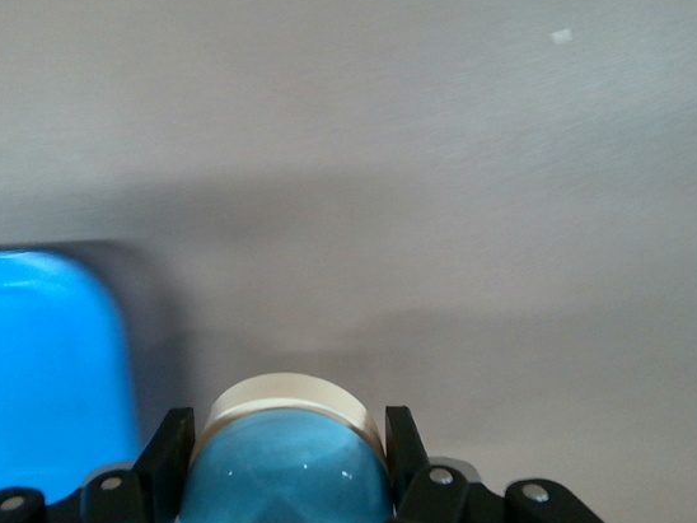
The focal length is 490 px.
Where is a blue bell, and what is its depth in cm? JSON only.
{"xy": [288, 489], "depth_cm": 11.5}
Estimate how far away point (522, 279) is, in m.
0.21
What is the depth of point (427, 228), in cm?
21.2
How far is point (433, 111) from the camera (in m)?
0.20
